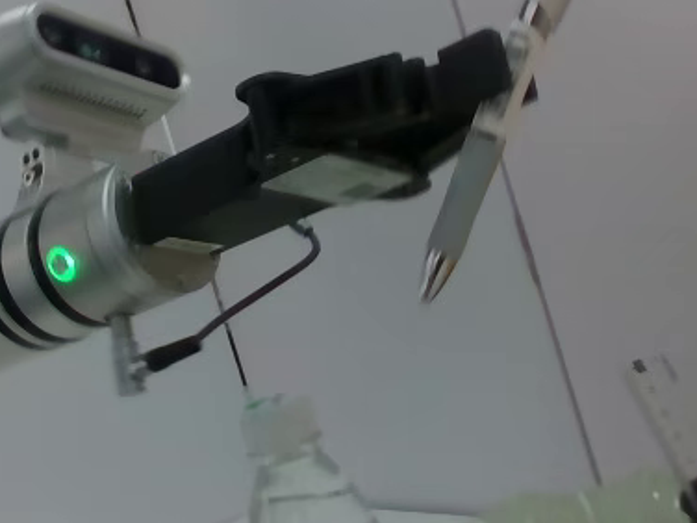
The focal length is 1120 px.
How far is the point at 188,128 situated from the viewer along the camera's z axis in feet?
3.367

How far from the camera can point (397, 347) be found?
2.890 feet

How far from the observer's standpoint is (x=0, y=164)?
958 mm

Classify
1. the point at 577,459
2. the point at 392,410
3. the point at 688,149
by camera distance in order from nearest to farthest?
the point at 688,149, the point at 577,459, the point at 392,410

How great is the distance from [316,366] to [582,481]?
0.282 m

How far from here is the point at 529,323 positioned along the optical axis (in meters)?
0.768

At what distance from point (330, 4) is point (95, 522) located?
1.609ft

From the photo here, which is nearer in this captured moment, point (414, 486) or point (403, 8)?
point (403, 8)

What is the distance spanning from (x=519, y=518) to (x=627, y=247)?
17.5 centimetres

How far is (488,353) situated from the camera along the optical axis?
2.643 feet

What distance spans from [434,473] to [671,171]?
34.1cm

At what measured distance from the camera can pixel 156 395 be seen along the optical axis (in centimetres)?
102.2

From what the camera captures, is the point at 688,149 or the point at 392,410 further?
the point at 392,410

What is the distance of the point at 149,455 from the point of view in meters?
1.013

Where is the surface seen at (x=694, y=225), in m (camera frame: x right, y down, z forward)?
(0.194, -0.021, 0.650)

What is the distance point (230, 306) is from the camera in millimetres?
1055

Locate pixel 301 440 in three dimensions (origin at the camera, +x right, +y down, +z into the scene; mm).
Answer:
(-19, 73, 459)

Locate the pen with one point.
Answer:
(521, 60)
